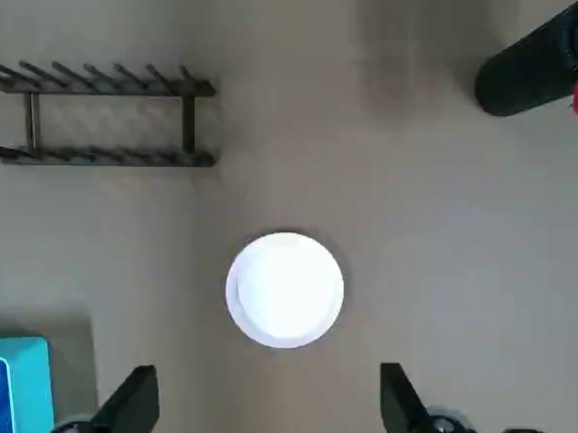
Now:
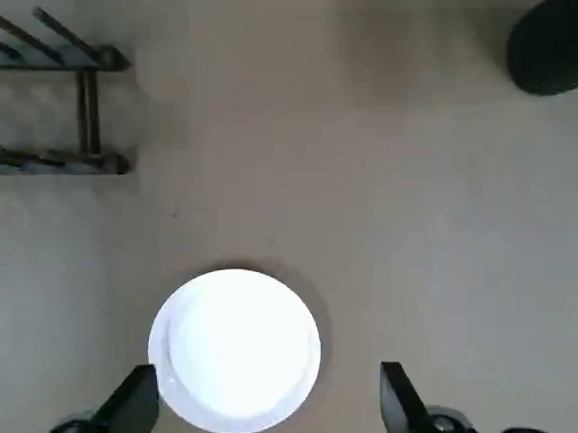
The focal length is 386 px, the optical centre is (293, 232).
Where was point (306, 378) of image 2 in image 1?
[332, 310]
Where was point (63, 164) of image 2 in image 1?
[173, 157]
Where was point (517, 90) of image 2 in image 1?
[483, 113]
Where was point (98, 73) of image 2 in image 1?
[196, 99]
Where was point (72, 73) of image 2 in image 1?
[180, 99]
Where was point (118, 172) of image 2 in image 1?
[208, 165]
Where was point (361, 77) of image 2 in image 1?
[374, 103]
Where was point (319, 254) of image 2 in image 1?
[343, 224]
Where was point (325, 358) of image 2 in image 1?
[346, 297]
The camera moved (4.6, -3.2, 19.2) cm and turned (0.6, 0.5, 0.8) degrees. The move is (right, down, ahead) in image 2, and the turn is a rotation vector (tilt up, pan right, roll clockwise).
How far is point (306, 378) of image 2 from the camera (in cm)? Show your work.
Match in image 1: (332, 310)
Lens distortion: small
With the camera's turn undone = (332, 310) rotated by (-0.6, -0.5, -0.8) degrees = (330, 314)
Shift in y = 314 - 378 = -64 px
Pixels from centre = 314 - 232 = 82 px
Depth = (focal length · move down - pixels from centre · move ahead) / shift = (386 · (-3.2) - 82 · 19.2) / (-64) = (-1235.2 - 1574.4) / (-64) = -2809.6 / (-64) = 43.9 cm
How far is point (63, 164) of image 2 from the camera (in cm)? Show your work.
Match in image 1: (173, 157)
Lens distortion: small
With the camera's turn undone = (173, 157) rotated by (-0.6, -0.5, -0.8) degrees = (169, 163)
Shift in x = 169 - 63 = 106 px
Pixels from centre = 169 - 293 = -124 px
Depth = (focal length · move right - pixels from centre · move ahead) / shift = (386 · 4.6 - (-124) · 19.2) / 106 = (1775.6 - (-2380.8)) / 106 = 4156.4 / 106 = 39.2 cm
